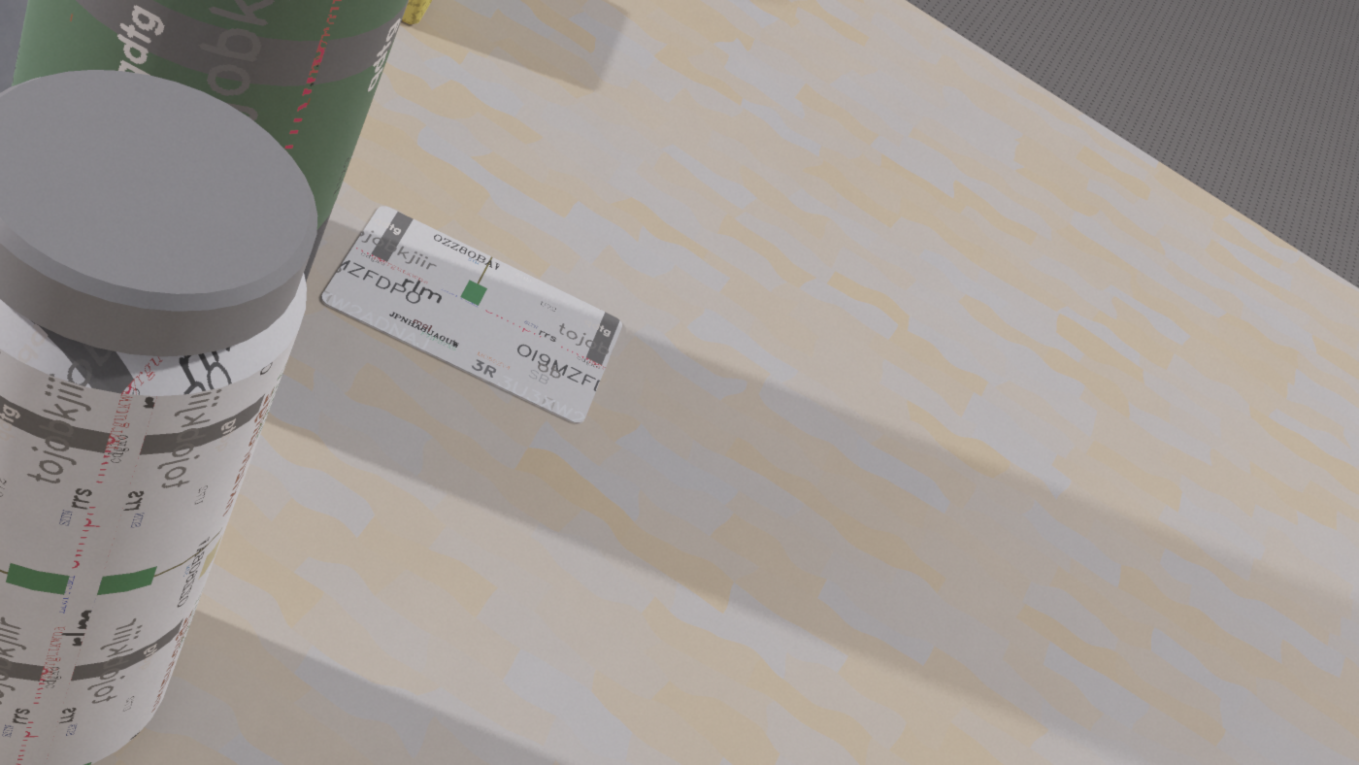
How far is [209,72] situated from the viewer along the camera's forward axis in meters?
0.407

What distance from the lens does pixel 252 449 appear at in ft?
1.117

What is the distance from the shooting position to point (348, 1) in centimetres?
40.6

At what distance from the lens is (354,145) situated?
1.522 feet

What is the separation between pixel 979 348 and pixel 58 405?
404mm

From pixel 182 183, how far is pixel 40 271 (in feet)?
0.111

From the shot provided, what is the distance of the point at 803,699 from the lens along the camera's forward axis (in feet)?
1.594

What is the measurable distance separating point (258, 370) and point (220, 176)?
35 millimetres

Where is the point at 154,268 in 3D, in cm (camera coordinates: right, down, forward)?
(-8.6, -1.9, 28.9)

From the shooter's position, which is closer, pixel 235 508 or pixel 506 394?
pixel 235 508

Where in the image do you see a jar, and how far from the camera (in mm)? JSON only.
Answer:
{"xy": [127, 383], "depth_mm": 295}

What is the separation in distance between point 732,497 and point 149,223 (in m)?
0.265

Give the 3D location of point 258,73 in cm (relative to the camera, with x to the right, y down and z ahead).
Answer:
(-9.8, -7.2, 41.0)

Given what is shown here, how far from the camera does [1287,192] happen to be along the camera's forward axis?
2.497 meters

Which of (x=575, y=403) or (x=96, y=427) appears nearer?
(x=96, y=427)

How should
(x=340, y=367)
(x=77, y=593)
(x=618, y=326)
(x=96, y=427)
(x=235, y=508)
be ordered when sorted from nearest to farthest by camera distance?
(x=96, y=427), (x=77, y=593), (x=235, y=508), (x=340, y=367), (x=618, y=326)

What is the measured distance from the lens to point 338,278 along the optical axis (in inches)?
20.70

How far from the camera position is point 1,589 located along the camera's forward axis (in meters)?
0.329
